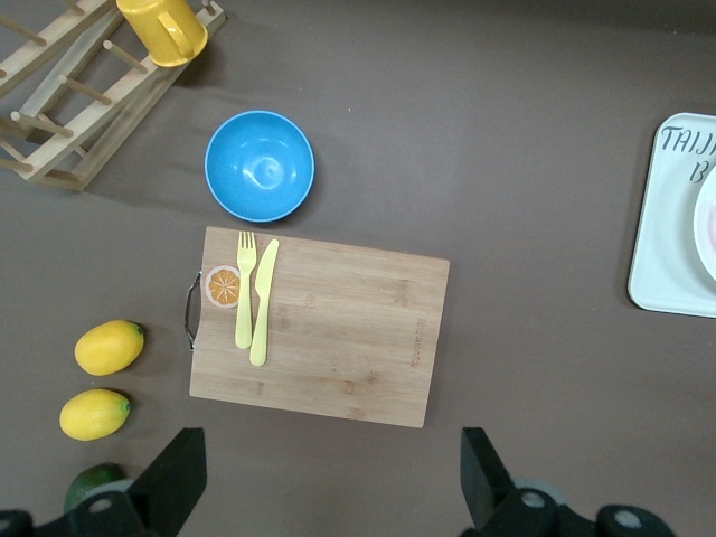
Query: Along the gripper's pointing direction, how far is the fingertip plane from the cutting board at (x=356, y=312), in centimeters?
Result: 42.5 centimeters
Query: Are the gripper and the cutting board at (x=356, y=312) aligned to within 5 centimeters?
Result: Yes
